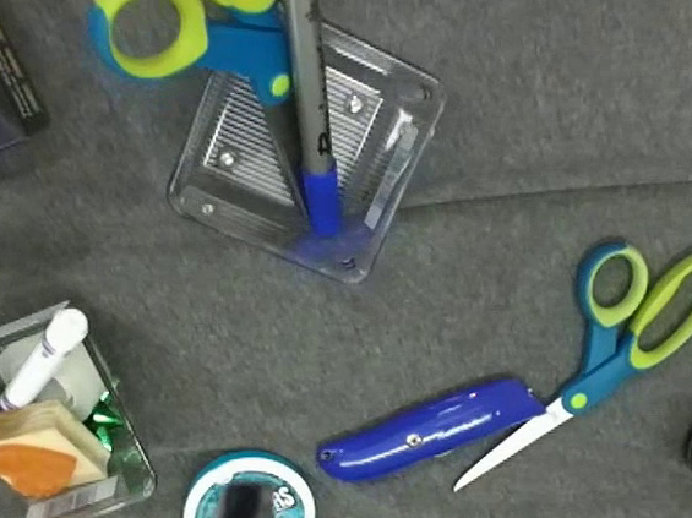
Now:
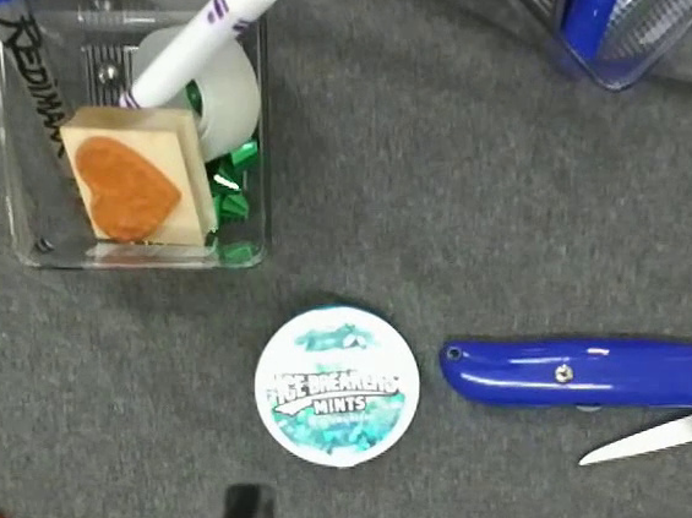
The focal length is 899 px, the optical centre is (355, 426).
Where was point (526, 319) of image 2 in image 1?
[370, 407]
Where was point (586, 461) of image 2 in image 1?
[458, 486]
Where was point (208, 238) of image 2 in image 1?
[109, 469]
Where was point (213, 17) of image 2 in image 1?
[46, 354]
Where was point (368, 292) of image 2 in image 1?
[244, 438]
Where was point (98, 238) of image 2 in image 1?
[28, 501]
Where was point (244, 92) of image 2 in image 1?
[90, 366]
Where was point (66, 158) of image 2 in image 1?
out of view
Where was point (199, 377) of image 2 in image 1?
out of view
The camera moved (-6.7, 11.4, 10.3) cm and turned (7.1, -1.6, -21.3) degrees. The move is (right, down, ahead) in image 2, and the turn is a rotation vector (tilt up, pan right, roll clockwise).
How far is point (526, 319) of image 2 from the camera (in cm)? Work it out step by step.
Same point in image 1: (370, 407)
Lens distortion: small
Corrected for the turn = (370, 407) rotated by (-7.1, 1.6, 21.3) degrees = (380, 528)
Shift in y = 528 - 319 = 209 px
Pixels from centre = 528 - 426 = 102 px
Depth = (focal length · move down - pixels from centre · move ahead) / shift = (899 · 11.4 - 102 · 10.3) / 209 = (10248.6 - 1050.6) / 209 = 9198 / 209 = 44.0 cm
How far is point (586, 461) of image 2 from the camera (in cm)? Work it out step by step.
Same point in image 1: (458, 486)
Lens distortion: small
Corrected for the turn = (458, 486) rotated by (-7.1, 1.6, 21.3) degrees = (435, 636)
Shift in y = 636 - 461 = 175 px
Pixels from centre = 636 - 426 = 210 px
Depth = (focal length · move down - pixels from centre · move ahead) / shift = (899 · 11.4 - 210 · 10.3) / 175 = (10248.6 - 2163) / 175 = 8085.6 / 175 = 46.2 cm
